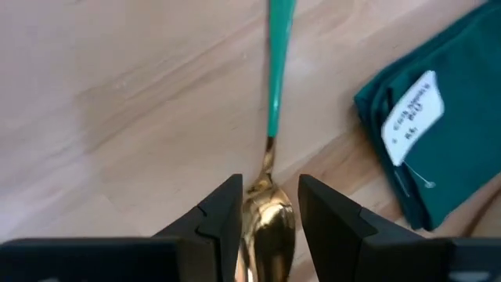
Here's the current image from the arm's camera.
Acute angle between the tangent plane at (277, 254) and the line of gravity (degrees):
80
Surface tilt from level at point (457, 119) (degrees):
4
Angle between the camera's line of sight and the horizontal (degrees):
69
